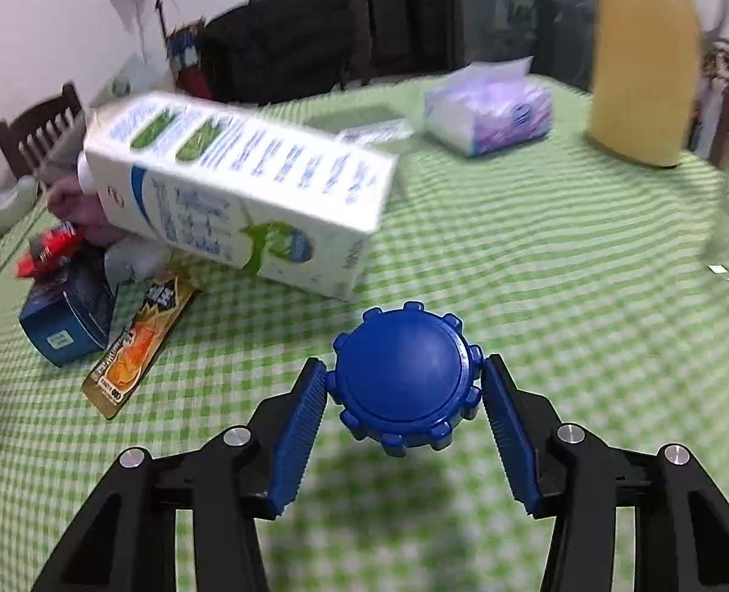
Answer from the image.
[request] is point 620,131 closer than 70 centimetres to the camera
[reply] Yes.
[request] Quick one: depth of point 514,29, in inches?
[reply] 64.8 inches.
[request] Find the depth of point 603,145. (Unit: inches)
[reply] 14.2 inches.
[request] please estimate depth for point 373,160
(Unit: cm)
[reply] 21.1 centimetres.
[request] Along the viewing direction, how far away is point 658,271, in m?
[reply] 0.213 metres.
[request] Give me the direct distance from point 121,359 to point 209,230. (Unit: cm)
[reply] 12.2 centimetres.
